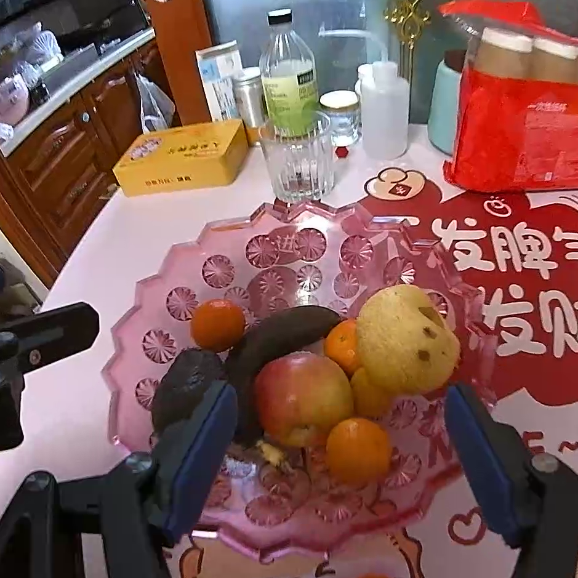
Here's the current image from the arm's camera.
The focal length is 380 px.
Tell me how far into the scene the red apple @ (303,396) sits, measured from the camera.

It's 9.0in away.

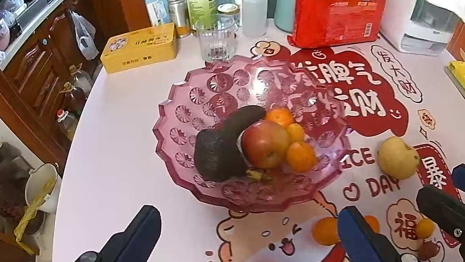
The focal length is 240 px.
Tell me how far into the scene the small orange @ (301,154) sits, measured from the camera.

It's 11.9in away.

